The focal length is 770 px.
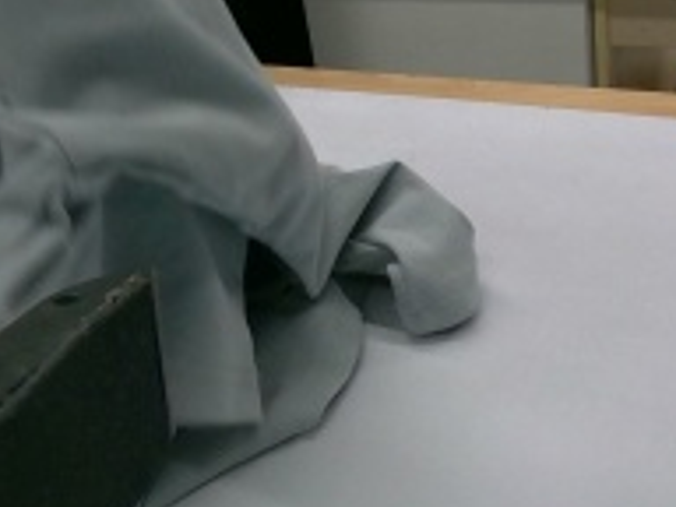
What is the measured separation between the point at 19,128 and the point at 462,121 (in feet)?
1.111

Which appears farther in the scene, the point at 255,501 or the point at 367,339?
the point at 367,339

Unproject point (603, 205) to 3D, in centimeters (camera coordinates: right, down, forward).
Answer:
(13.4, -2.4, 36.9)

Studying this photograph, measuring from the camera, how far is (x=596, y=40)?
1.557 m

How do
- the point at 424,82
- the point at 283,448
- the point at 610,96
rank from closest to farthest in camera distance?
the point at 283,448
the point at 610,96
the point at 424,82

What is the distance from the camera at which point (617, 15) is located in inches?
59.70

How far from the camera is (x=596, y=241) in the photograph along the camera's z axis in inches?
13.48

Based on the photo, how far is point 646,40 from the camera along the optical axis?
4.954 ft

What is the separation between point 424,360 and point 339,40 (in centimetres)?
170.3

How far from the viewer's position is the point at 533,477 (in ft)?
0.767

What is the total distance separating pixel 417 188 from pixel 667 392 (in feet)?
0.437

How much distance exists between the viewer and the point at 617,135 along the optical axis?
1.438 ft

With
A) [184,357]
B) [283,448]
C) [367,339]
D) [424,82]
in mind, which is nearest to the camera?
[184,357]

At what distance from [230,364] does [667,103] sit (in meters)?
0.386

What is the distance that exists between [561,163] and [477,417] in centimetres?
20.5

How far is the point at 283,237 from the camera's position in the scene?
0.853 feet

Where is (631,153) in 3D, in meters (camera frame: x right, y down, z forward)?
(0.167, -0.057, 0.414)

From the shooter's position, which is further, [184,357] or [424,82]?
[424,82]

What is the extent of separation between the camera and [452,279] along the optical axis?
30.4cm

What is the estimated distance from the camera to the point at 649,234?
33.9 centimetres

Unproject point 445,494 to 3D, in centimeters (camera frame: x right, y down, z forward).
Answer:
(3.4, 7.5, 23.6)

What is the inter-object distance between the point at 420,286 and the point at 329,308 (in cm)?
4.0

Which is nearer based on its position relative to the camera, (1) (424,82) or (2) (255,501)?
(2) (255,501)
